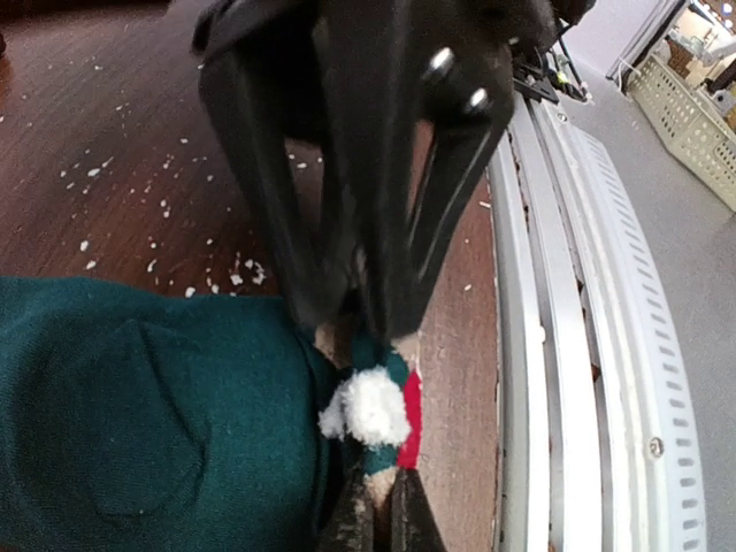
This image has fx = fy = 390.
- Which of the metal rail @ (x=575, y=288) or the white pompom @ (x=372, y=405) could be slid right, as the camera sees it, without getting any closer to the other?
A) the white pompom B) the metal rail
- B
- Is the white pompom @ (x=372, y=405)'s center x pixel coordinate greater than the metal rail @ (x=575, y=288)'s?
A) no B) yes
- A
